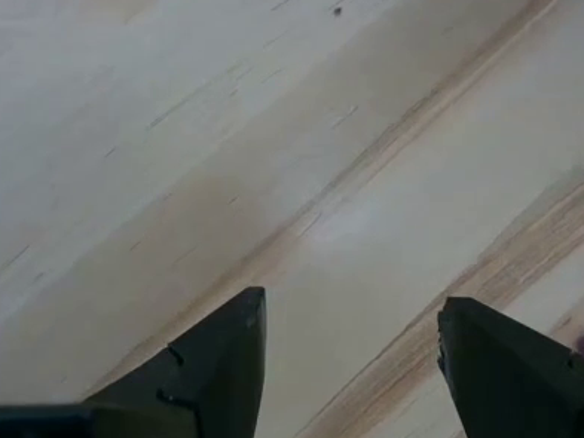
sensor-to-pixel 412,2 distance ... 16.3 cm
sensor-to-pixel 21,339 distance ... 14.0 cm
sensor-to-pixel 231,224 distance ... 15.2 cm
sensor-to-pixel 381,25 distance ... 16.0 cm
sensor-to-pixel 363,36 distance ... 15.9 cm
